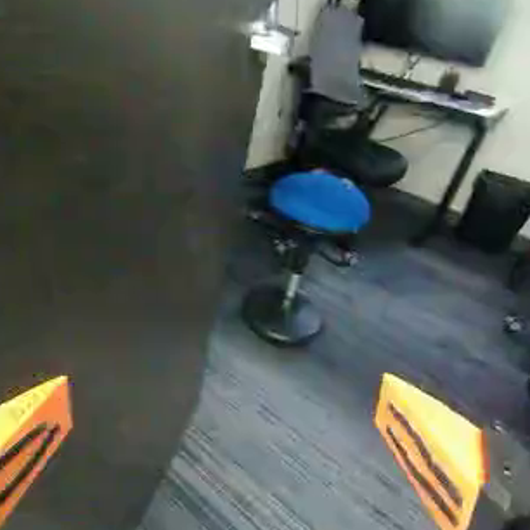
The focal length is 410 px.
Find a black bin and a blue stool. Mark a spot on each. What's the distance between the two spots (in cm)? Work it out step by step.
Black bin: at (501, 205), depth ≈ 240.6 cm
Blue stool: at (321, 206), depth ≈ 126.2 cm
Gap across the image ≈ 138.1 cm
Depth gap = 240.6 - 126.2 = 114.4 cm
Distance = √(gap across the image² + depth gap²) = √(138.1² + 114.4²) = 179.3 cm
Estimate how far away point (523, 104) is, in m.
2.345
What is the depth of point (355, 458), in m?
1.203
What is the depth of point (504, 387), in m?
1.546
